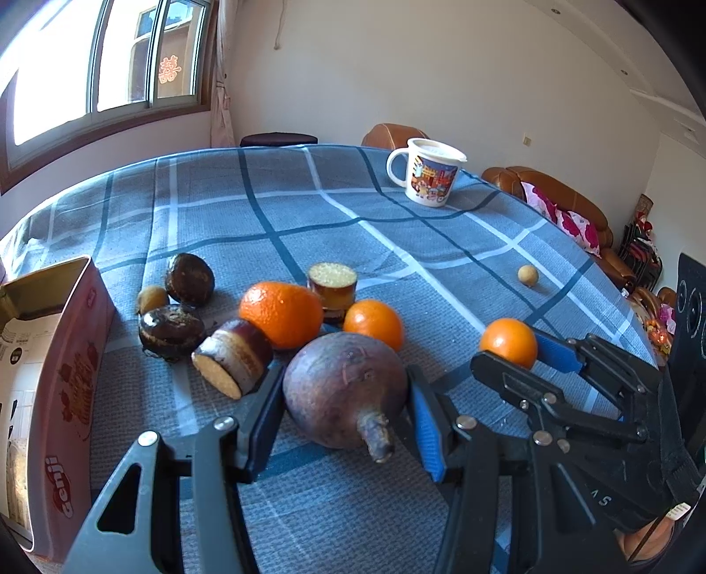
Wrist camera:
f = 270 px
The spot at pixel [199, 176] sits 30.6 cm from the camera.
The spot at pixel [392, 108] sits 192.0 cm from the camera.
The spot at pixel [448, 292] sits 22.2 cm from the camera.
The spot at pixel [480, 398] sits 15.2 cm from the camera.
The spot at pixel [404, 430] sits 13.2 cm from the camera.
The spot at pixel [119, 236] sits 22.8 cm from the camera.
